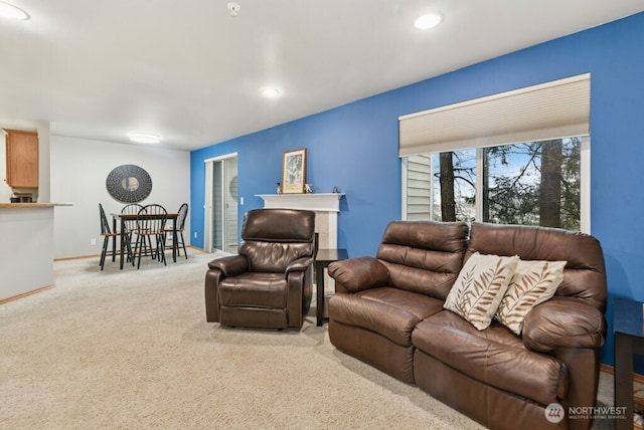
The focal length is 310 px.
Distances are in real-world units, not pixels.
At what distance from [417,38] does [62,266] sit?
250 inches

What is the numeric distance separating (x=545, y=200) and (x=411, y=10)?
182 cm

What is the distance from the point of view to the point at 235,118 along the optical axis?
4566mm

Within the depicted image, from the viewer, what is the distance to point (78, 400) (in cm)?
177

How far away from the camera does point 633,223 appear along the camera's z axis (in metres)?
2.01

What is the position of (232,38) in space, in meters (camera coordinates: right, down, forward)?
(-0.67, -1.33, 2.32)

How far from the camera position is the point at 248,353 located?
232 cm

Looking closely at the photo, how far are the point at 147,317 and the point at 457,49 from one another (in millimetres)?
3662

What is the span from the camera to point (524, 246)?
2023mm

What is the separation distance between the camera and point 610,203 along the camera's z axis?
82.7 inches

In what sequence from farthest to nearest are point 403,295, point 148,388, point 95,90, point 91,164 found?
point 91,164, point 95,90, point 403,295, point 148,388

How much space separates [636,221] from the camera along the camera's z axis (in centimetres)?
200

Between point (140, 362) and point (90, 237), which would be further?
point (90, 237)

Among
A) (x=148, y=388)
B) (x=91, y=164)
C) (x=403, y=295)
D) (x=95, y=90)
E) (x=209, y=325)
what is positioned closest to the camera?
(x=148, y=388)

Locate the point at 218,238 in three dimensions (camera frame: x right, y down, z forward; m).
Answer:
(-2.29, 0.53, 6.87)

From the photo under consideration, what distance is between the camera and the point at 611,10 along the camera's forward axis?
6.44 ft

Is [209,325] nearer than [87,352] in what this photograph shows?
No

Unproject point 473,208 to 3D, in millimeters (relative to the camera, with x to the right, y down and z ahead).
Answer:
(1446, -62, 2951)

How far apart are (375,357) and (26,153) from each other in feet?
22.3

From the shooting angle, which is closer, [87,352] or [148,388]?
[148,388]

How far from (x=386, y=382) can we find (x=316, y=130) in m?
3.29

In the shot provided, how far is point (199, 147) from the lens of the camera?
22.8ft

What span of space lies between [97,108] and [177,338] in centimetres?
336
